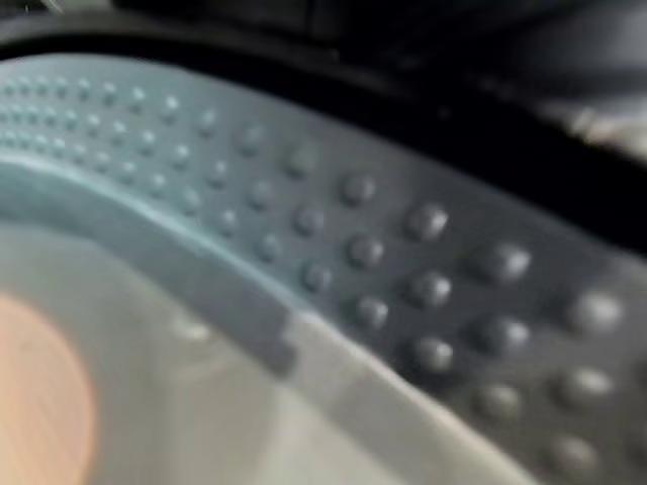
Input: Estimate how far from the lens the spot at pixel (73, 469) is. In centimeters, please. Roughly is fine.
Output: The camera is 6 cm from the spot at pixel (73, 469).
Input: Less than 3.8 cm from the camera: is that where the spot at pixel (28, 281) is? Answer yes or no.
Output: no
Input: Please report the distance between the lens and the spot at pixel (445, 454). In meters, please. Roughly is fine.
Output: The depth is 0.06 m.
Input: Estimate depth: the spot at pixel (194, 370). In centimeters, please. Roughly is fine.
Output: Its depth is about 7 cm.
